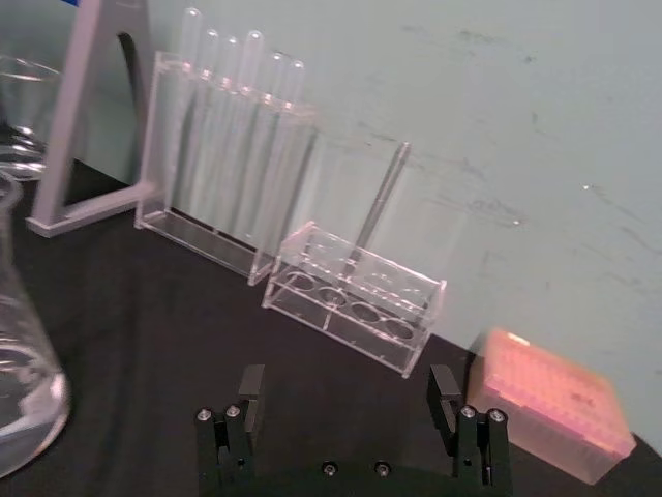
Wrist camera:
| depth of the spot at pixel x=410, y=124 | 0.39 meters. |
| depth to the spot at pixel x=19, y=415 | 0.23 meters. |
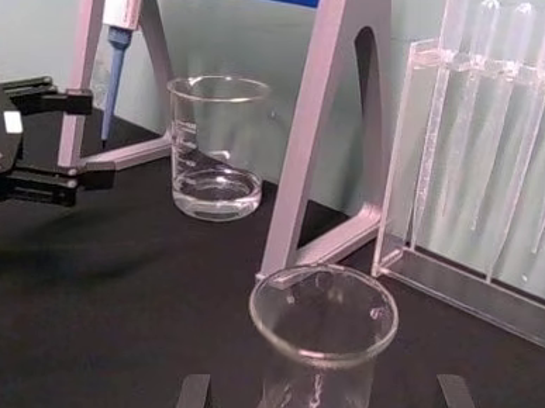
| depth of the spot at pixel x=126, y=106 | 0.76 meters. |
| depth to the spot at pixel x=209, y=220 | 0.52 meters. |
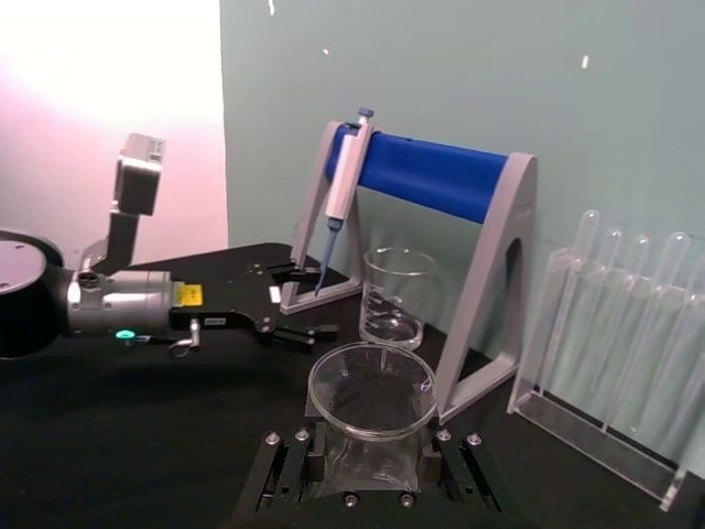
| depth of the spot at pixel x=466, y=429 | 0.44 meters. |
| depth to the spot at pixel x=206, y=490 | 0.36 meters. |
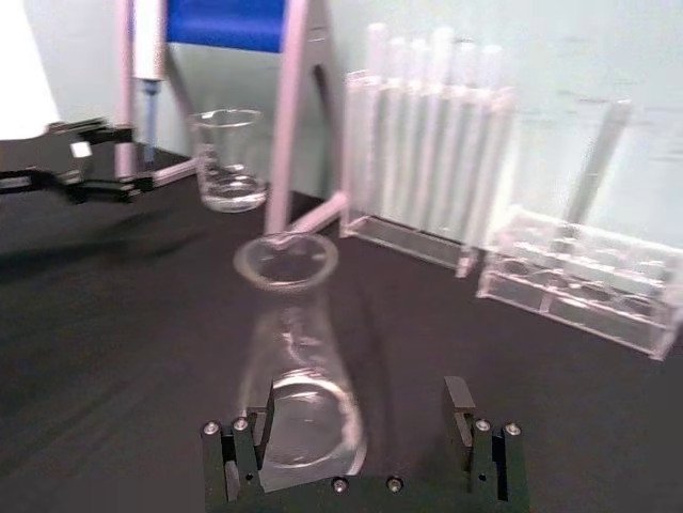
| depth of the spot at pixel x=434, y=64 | 0.38 meters. |
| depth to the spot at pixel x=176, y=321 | 0.38 meters. |
